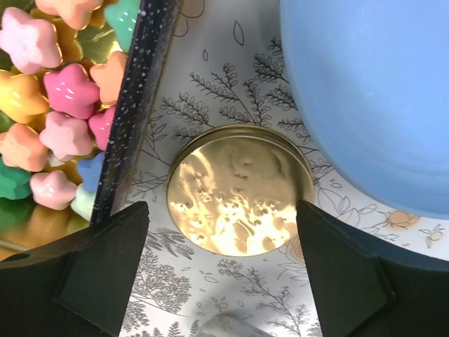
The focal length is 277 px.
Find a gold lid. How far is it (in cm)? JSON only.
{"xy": [240, 192], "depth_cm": 14.0}
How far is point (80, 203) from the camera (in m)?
0.146
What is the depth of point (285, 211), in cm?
14.6
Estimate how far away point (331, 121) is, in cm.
12.4
